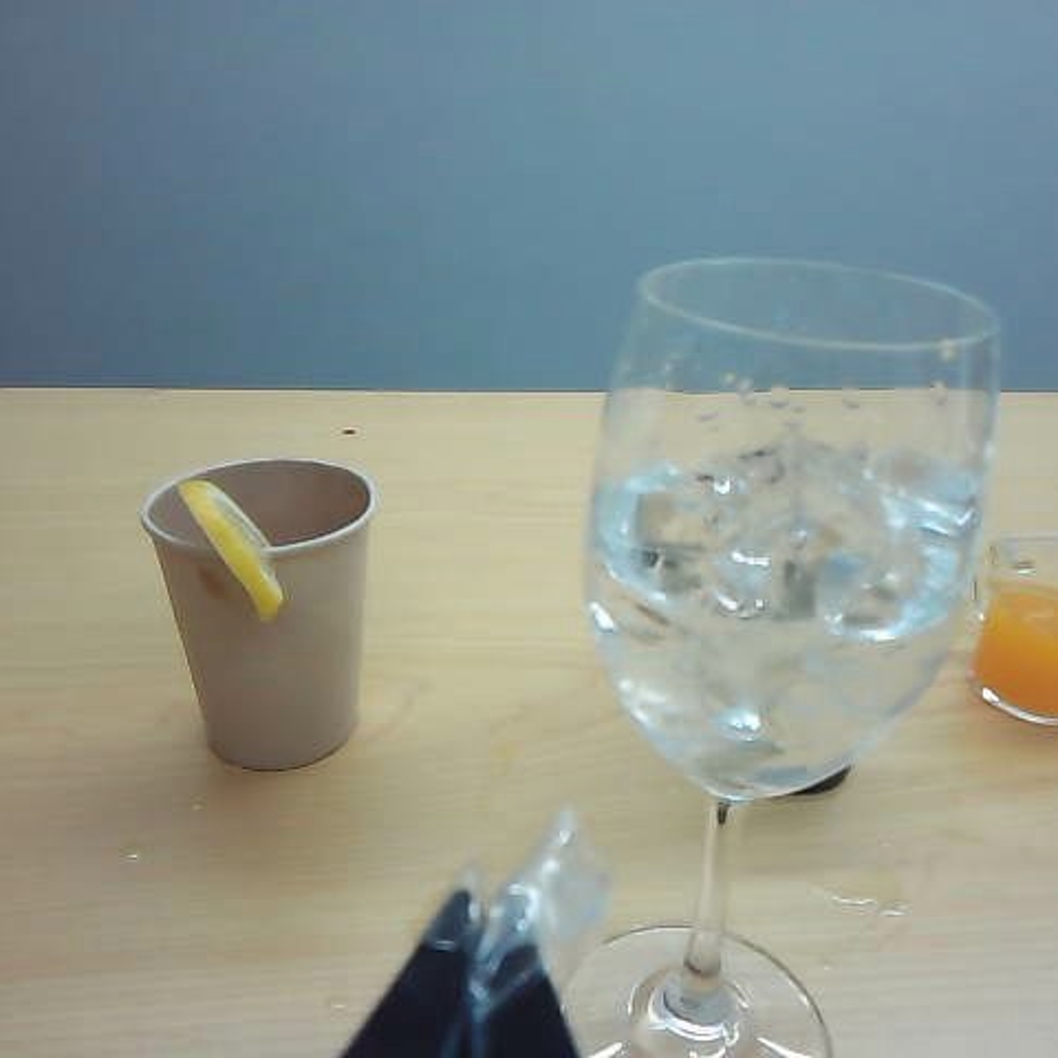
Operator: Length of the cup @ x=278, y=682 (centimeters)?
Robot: 11.0 centimetres.
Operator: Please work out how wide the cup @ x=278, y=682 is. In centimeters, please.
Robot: 5.9 centimetres.
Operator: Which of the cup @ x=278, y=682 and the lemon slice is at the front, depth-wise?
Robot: The lemon slice.
